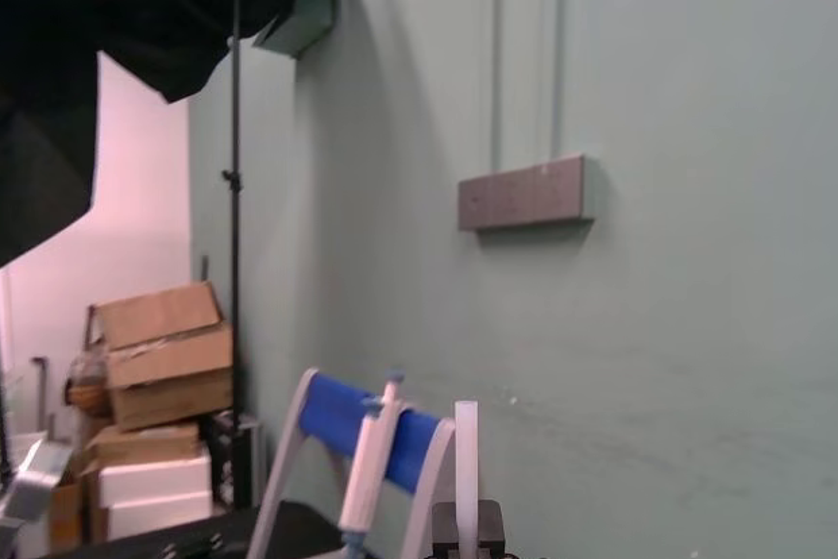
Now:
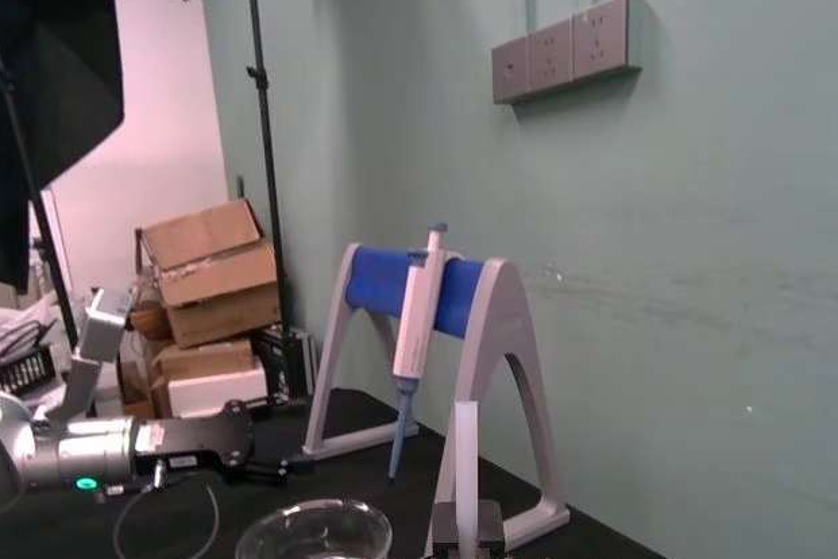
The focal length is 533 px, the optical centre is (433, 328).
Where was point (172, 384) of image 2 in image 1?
[106, 470]
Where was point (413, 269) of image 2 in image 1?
[367, 421]
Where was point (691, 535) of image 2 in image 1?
out of view
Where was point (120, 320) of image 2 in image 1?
[55, 481]
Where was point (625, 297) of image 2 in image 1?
[576, 429]
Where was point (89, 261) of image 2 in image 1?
[35, 329]
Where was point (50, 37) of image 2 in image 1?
[28, 126]
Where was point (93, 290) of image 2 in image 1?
[34, 361]
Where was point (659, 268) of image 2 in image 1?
[608, 405]
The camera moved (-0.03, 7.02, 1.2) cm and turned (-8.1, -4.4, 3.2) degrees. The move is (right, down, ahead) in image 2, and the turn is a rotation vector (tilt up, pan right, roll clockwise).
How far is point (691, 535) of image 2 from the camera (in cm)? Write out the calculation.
In image 1: out of view, so can't triangulate
Depth ≈ 75.6 cm
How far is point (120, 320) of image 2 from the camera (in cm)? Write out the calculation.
In image 1: (55, 481)
Lens distortion: small
Corrected for the turn = (55, 481) rotated by (8.1, 4.4, -3.2) degrees = (130, 415)
Disparity in y = 415 − 320 = 95 px
Pixels from centre = 415 − 328 = 87 px
Depth = (focal length × move down − pixels from centre × move ahead) ÷ disparity = (533 × 7.02 − 87 × 1.2) ÷ 95 = (3741.66 − 104.4) ÷ 95 = 3637.26 ÷ 95 = 38.3 cm
